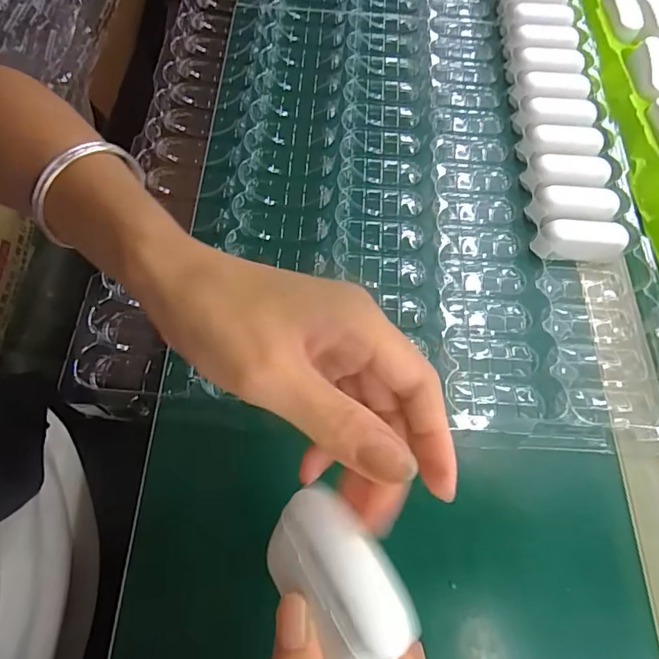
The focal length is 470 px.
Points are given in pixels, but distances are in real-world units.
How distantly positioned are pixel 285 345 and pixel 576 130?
0.347 meters

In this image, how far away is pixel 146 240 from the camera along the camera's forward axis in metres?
0.191

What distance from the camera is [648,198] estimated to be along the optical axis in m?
0.376

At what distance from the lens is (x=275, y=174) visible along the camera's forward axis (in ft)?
1.216

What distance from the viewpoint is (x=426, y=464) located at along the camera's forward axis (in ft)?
0.632

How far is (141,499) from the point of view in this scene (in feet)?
1.031

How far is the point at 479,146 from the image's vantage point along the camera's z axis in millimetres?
391

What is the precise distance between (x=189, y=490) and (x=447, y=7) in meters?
0.490

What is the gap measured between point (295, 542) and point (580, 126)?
0.382 metres

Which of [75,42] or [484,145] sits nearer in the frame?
[484,145]

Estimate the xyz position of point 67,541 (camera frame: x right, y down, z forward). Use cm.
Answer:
(-20.0, 15.9, 38.2)

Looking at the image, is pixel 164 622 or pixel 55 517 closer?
pixel 164 622

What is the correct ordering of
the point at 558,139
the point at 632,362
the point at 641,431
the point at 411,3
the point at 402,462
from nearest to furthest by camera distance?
the point at 402,462 < the point at 641,431 < the point at 632,362 < the point at 558,139 < the point at 411,3

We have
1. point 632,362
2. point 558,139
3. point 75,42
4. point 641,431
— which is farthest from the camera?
point 75,42

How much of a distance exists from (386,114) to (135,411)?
313 millimetres

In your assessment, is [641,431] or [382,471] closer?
[382,471]

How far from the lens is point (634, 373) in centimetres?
32.9

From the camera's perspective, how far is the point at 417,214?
1.207 feet

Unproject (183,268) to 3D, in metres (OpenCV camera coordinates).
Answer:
(-0.057, -0.025, 0.184)

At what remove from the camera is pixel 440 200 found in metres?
0.369

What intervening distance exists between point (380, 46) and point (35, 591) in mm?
523

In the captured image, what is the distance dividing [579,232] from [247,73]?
0.993 feet

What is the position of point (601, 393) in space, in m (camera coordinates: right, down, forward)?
(0.183, 0.041, 0.324)
